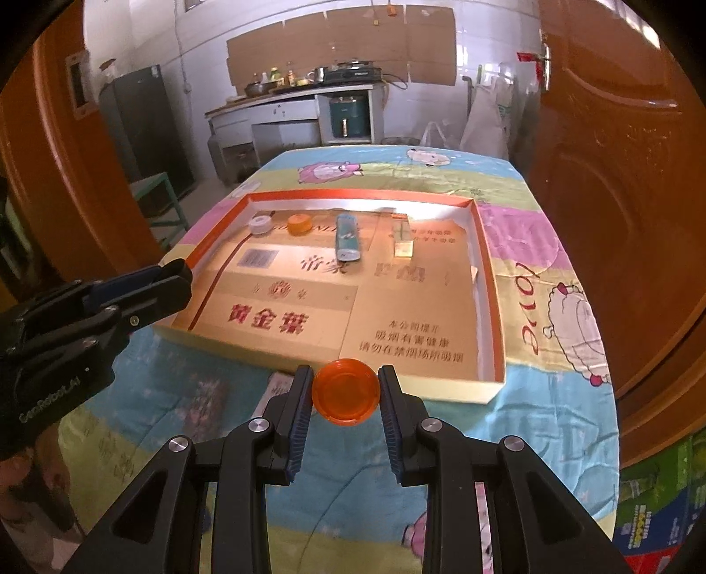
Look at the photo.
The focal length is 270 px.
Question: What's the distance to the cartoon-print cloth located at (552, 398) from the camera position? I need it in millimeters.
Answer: 152 millimeters

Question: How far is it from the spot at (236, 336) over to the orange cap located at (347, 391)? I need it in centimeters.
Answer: 14.1 centimeters

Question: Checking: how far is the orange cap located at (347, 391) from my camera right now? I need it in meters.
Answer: 0.115 meters

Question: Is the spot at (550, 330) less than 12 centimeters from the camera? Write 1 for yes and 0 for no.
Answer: 0

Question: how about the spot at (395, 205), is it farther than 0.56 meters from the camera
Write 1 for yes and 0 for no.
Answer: 0

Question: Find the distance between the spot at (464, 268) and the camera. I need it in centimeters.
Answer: 24.2 centimeters

